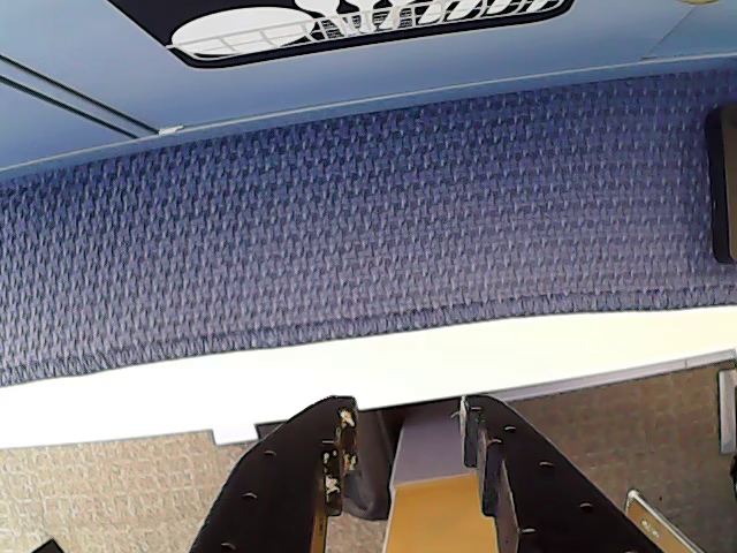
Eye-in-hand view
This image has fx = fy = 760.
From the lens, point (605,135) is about 0.352 meters away.
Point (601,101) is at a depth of 0.351 meters.
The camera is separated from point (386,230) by 0.357 meters.
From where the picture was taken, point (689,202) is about 0.356 meters away.
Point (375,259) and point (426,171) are 0.048 meters apart.
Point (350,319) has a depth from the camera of 0.360 meters.
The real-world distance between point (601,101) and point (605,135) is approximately 0.016 meters.
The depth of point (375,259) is 0.358 meters.
